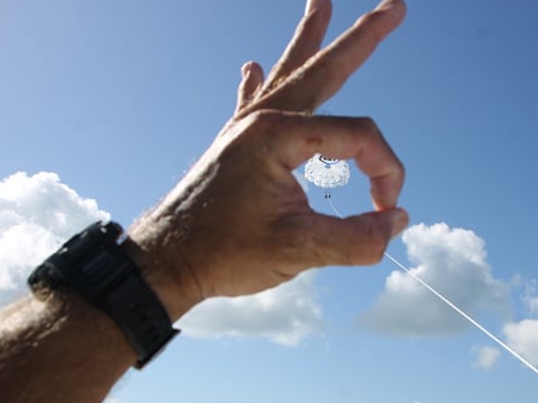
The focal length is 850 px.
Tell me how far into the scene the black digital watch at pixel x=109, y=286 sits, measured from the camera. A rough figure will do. Estimated at 0.39m.
